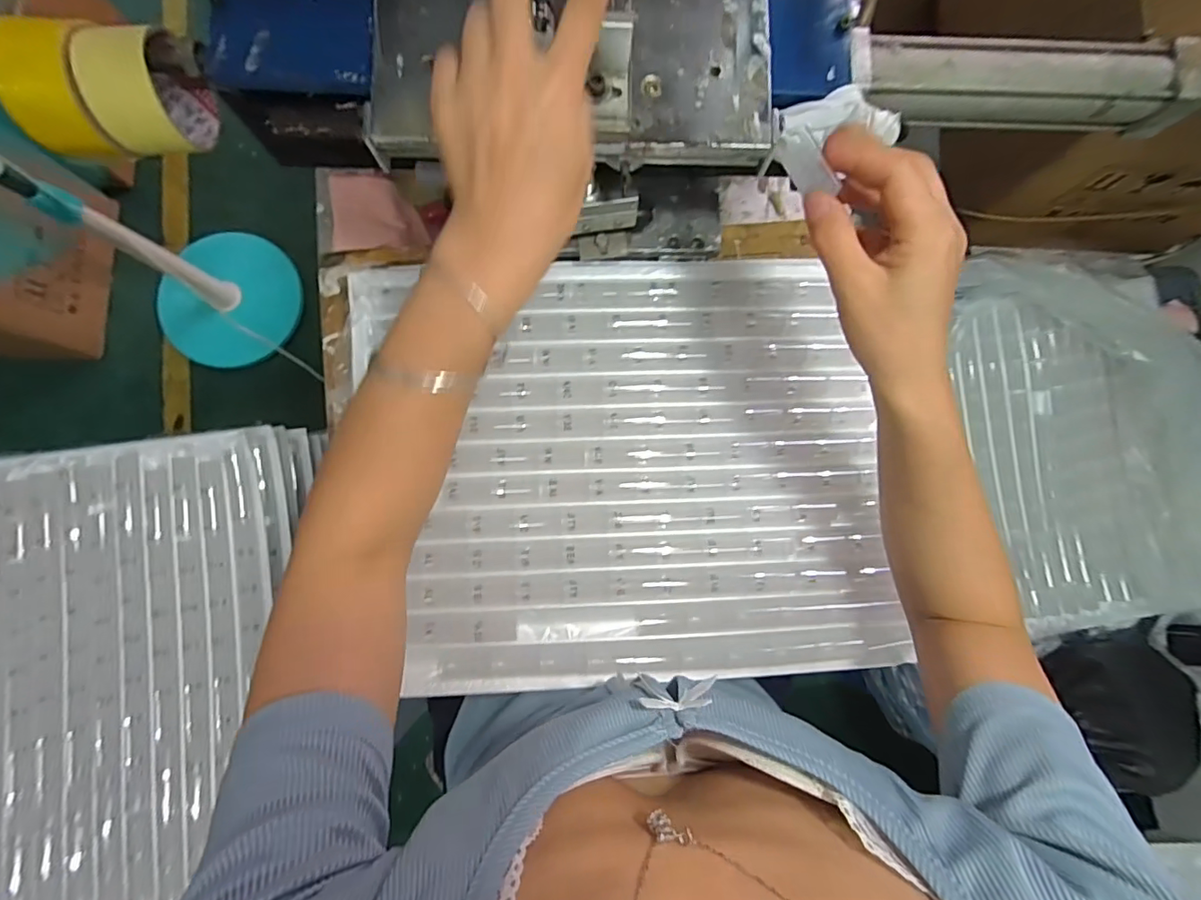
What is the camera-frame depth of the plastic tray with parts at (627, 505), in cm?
42.9
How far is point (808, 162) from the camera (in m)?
0.270
